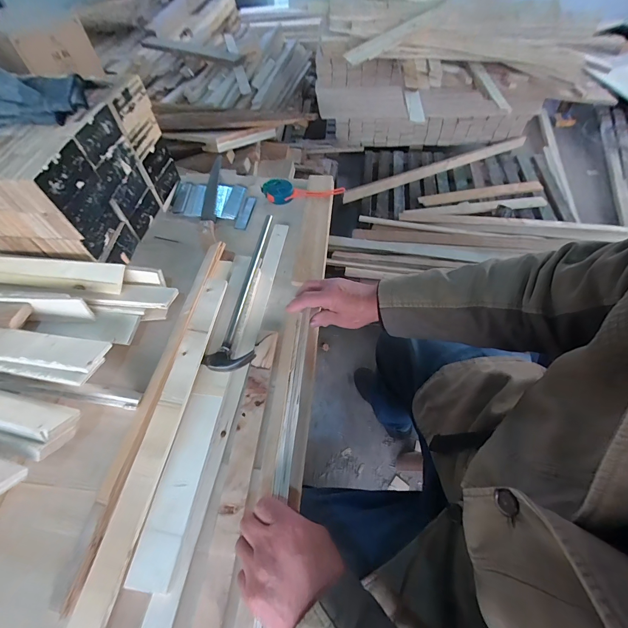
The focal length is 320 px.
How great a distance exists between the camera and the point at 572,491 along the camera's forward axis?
10.04 inches

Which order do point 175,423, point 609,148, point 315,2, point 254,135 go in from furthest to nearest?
1. point 609,148
2. point 315,2
3. point 254,135
4. point 175,423

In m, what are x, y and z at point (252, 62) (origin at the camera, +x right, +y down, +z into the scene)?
(-0.333, -1.365, 1.723)

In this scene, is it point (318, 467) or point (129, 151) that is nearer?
point (129, 151)

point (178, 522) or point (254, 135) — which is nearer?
point (178, 522)

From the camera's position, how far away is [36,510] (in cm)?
43.3

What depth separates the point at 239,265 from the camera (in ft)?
2.051

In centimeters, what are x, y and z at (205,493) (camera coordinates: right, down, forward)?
(-14.6, 24.2, 42.8)

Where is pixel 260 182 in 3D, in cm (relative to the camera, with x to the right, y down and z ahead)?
(-13.7, -33.7, 81.5)

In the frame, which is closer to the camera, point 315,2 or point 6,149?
point 6,149

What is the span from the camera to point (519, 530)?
0.845 feet

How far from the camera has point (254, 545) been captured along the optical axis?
335mm

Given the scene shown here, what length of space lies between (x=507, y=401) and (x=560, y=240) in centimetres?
122.0

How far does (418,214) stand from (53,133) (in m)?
1.255

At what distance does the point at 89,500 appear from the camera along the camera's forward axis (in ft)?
1.420

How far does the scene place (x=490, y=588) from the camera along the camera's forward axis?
254 millimetres

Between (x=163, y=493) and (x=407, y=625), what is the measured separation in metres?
0.333

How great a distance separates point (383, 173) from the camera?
5.716 feet

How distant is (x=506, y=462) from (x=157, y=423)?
1.396 ft

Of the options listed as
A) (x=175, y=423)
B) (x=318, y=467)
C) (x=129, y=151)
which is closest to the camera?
(x=175, y=423)

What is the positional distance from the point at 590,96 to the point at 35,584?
260.6cm

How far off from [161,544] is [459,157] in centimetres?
190.2

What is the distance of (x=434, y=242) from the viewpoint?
1.300m
